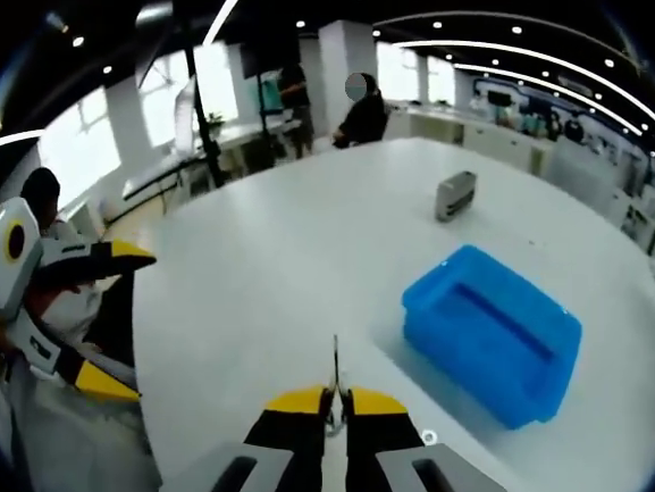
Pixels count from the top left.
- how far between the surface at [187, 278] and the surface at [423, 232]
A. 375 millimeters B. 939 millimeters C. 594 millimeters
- A. 375 millimeters
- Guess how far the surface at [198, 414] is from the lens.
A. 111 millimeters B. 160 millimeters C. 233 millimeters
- B. 160 millimeters
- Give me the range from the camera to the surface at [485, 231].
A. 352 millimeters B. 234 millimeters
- A. 352 millimeters
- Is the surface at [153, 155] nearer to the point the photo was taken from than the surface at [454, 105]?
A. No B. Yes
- B. Yes
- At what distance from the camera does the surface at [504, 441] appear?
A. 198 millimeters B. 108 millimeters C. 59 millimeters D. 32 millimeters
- B. 108 millimeters
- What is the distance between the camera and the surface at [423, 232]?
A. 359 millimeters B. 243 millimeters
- A. 359 millimeters
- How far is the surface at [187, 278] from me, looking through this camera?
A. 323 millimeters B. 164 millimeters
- A. 323 millimeters
